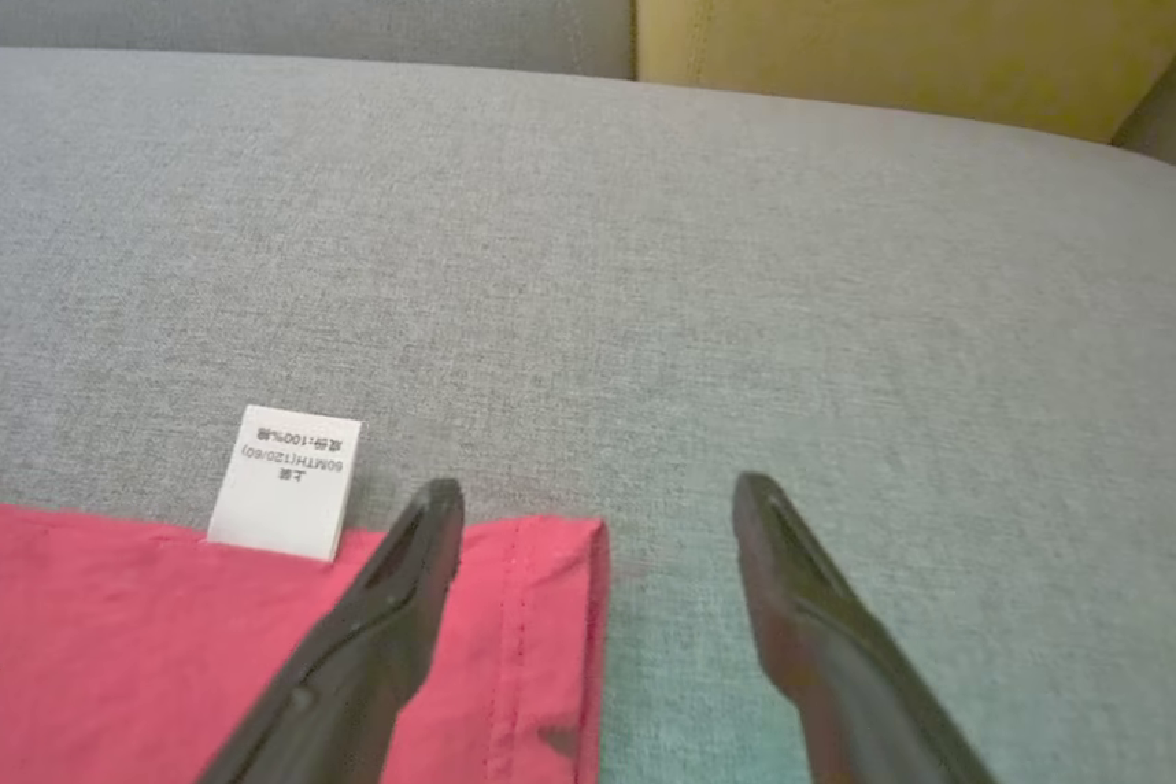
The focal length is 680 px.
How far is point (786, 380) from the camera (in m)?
0.190
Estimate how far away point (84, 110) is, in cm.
24.3
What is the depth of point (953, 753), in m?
0.063
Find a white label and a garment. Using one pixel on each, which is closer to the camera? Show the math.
White label: at (287, 481), depth ≈ 15.2 cm
Garment: at (54, 664), depth ≈ 13.2 cm
Depths: 13.2 < 15.2
Answer: garment
